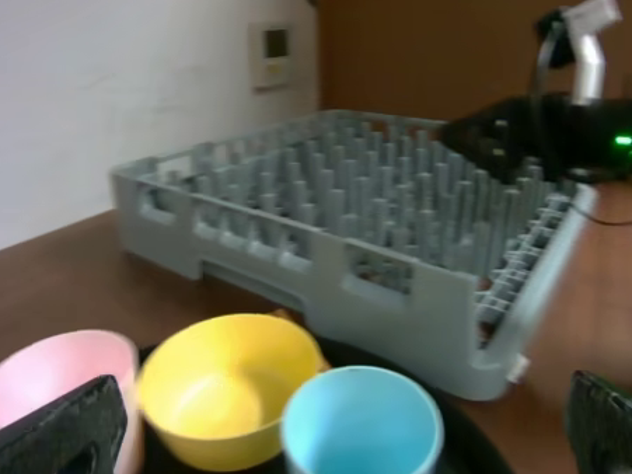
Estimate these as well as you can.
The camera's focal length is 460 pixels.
How far does the camera sit from pixel (23, 38)?
Answer: Around 0.585 metres.
Pixel (112, 323) and pixel (257, 117): distance?
Answer: Around 0.630 metres.
what is distance of pixel (209, 237) to the camera
Answer: Around 0.482 metres.
Which one's further back, pixel (112, 323) or pixel (257, 117)?
Answer: Pixel (257, 117).
Give the 3D distance separating pixel (0, 352) and pixel (338, 319).
Answer: Around 0.302 metres.
Estimate the distance from the camera to pixel (0, 352).
Answer: Around 0.422 metres.
Tell me how far into the scene pixel (283, 255) sits, measured from the camera.
Answer: Around 0.429 metres.
For this image, determine the depth of pixel (338, 319).
Answer: Around 0.403 metres.
